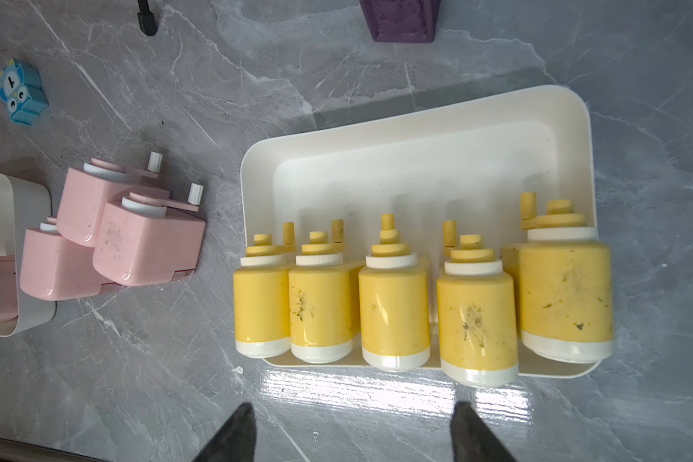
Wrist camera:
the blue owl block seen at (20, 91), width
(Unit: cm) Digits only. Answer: 5.5
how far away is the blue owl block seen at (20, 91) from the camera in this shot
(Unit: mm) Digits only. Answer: 405
